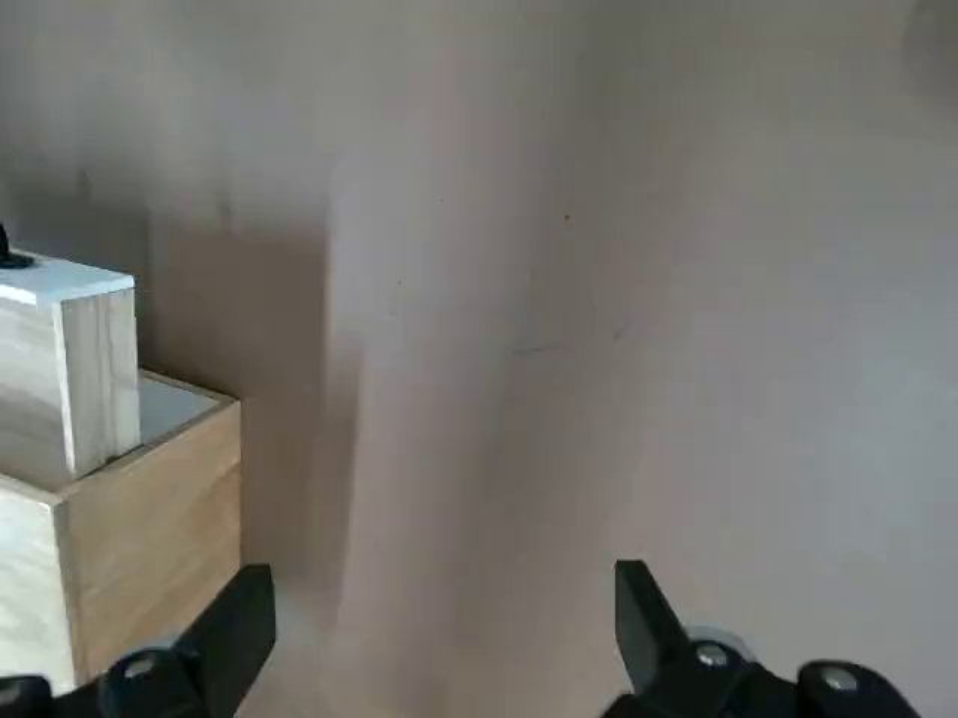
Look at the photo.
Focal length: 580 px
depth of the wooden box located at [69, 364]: 41 cm
